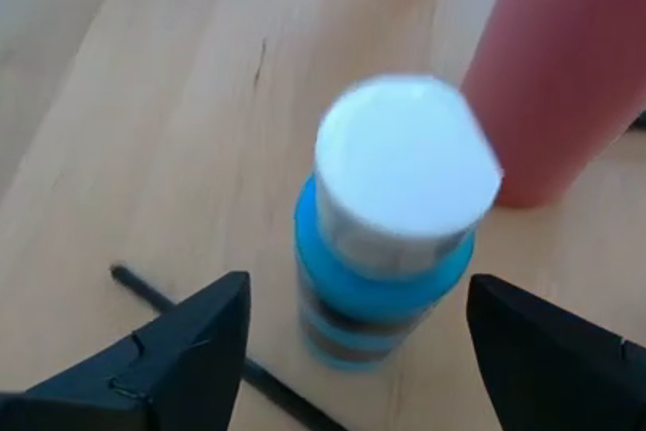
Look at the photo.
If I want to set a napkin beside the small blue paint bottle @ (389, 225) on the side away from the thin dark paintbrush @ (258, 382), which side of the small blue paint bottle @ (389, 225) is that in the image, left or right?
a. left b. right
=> b
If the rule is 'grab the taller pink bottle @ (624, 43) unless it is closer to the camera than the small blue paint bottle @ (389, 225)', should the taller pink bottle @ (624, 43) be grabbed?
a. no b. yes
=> b
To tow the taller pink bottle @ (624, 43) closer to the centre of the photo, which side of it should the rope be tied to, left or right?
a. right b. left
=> b
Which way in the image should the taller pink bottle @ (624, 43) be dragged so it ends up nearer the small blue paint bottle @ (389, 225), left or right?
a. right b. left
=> b
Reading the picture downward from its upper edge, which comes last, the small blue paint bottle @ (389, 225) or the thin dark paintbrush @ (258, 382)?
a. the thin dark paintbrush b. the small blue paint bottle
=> a
